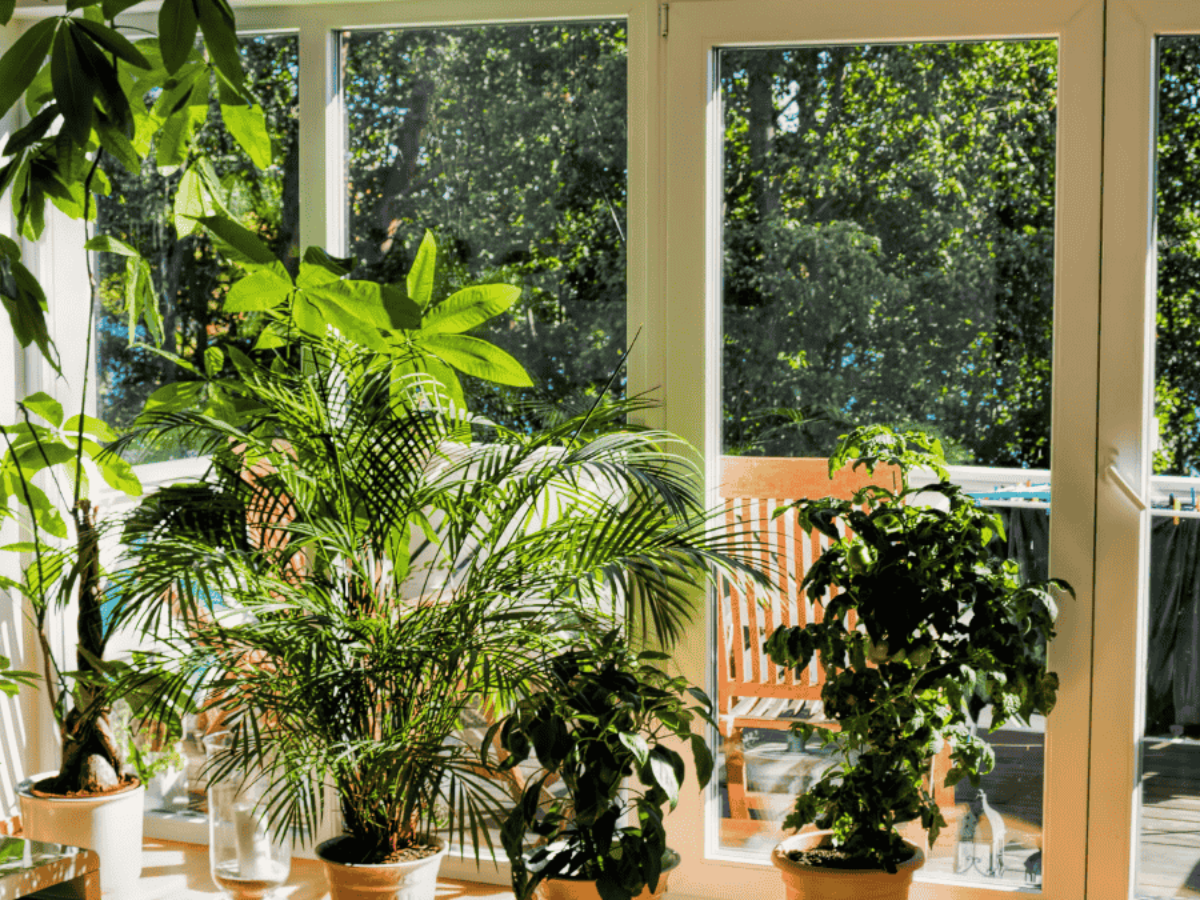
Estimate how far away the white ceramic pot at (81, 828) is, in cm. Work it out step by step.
Endpoints: (124, 788), (124, 899)
Actual span ≈ 24.7 cm
Apparent span = 899 - 788 = 111 px
Focal length ≈ 1330 px
Depth = focal length × actual span / apparent span = 1330 × 24.7 / 111 = 296.0 cm
